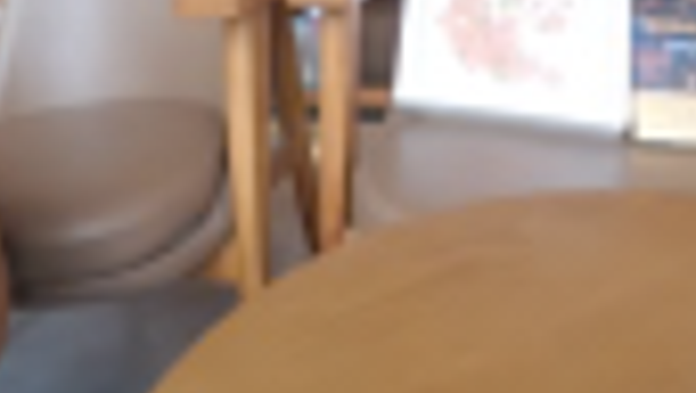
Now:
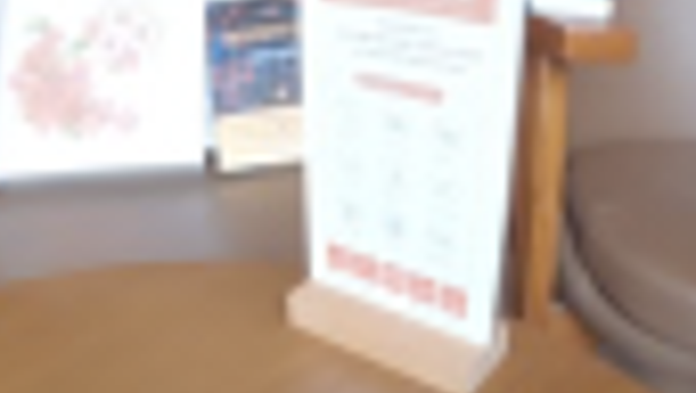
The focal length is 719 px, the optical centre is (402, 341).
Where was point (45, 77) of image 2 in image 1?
[473, 22]
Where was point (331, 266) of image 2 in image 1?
out of view
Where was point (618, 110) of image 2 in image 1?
out of view
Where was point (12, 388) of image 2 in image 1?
[655, 267]
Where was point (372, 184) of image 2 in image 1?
out of view
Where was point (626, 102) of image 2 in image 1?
out of view
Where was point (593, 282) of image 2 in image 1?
out of view
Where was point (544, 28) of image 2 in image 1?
out of view
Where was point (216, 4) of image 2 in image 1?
out of view
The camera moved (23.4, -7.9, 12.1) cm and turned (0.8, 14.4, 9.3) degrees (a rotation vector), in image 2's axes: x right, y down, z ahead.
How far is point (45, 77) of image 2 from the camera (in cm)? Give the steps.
Match in image 1: (473, 22)
Lens distortion: too large to triangulate
Estimated depth ≈ 72.7 cm
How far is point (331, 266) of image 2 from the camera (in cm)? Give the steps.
Match in image 1: out of view, so can't triangulate
Estimated depth ≈ 35.9 cm
